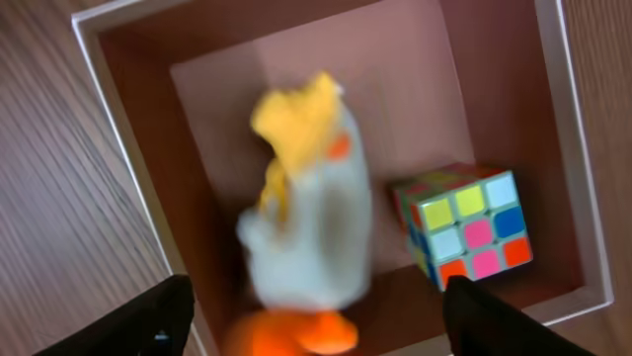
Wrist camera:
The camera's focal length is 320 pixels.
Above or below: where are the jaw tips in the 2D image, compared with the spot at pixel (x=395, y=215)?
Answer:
below
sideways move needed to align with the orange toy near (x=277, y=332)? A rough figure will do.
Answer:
left by 0.02 meters
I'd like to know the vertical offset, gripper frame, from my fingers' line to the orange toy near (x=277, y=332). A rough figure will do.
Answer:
down by 0.08 meters
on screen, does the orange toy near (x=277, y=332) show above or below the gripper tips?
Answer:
below
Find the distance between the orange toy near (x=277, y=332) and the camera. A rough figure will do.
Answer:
approx. 0.18 meters
